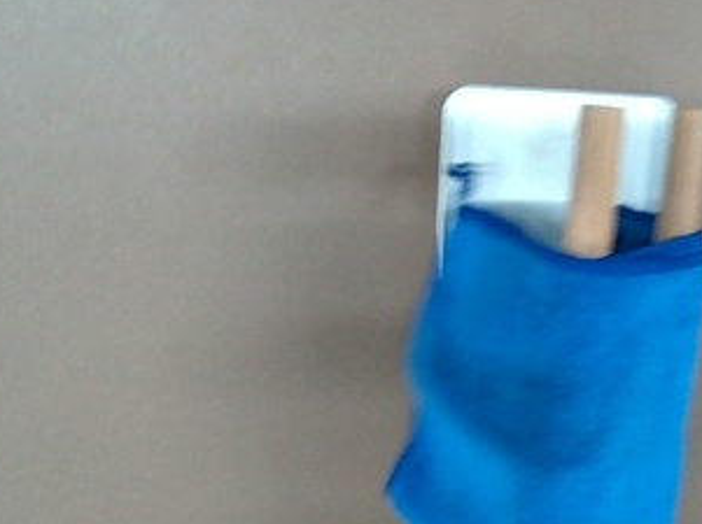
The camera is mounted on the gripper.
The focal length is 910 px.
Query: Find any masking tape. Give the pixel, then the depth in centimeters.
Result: Not in frame
Query: How far does the towel seen at (556, 438) lie from the point of view of this shot in centimeters?
Result: 29.7 cm
